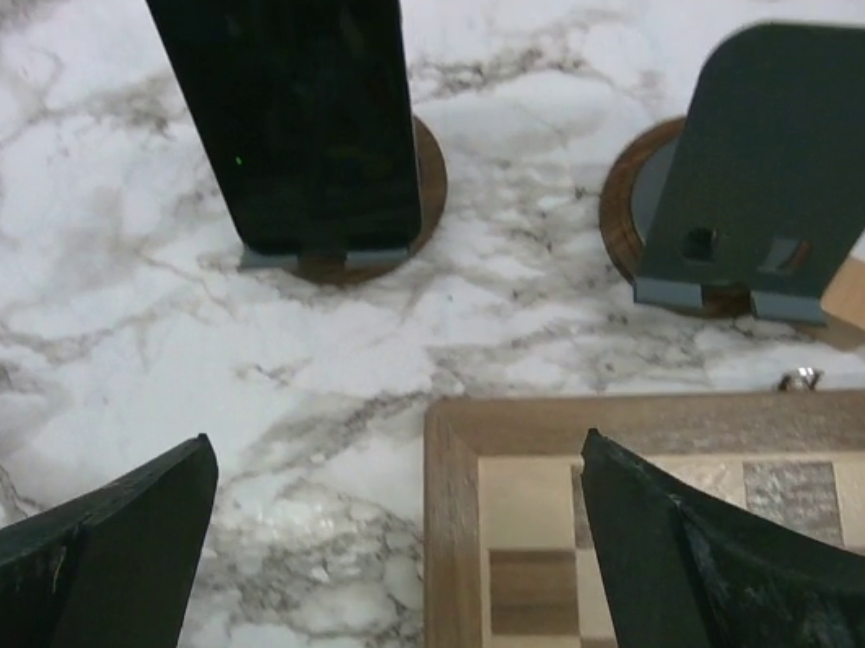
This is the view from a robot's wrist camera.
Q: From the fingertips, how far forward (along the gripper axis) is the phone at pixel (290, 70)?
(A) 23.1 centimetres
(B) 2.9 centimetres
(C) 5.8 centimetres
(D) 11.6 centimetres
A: D
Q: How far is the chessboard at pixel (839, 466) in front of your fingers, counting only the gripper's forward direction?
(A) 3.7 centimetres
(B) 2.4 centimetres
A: A
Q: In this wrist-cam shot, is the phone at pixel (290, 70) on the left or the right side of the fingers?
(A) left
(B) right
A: A
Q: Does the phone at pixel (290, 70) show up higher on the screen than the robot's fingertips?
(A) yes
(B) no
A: A
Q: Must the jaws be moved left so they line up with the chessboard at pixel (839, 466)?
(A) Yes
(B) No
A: B
